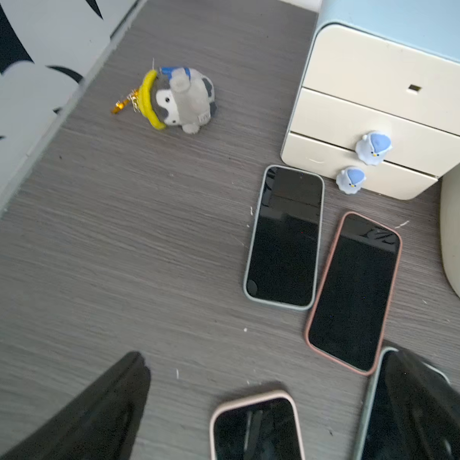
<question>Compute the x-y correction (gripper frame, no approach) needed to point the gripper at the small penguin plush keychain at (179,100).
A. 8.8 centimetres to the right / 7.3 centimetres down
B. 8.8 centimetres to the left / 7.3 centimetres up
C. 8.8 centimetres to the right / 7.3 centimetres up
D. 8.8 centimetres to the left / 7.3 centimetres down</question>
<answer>B</answer>
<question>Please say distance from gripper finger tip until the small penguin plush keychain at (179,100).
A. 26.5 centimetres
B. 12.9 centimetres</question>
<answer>A</answer>
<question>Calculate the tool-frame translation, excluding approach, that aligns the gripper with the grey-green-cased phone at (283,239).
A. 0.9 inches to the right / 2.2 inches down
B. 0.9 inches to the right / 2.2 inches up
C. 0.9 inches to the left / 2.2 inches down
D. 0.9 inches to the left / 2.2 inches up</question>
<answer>A</answer>
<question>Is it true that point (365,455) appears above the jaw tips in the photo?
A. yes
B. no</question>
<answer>B</answer>
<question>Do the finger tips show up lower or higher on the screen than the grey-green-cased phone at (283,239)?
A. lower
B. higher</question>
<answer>A</answer>
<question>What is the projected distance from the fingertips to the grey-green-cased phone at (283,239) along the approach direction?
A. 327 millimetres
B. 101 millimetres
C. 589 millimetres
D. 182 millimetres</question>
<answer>D</answer>
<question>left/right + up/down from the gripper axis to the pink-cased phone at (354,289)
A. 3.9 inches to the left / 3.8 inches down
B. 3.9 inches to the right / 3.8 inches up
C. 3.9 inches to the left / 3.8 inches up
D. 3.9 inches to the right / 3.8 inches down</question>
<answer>D</answer>
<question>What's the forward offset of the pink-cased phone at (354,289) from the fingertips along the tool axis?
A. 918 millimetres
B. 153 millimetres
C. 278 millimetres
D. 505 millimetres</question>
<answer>B</answer>
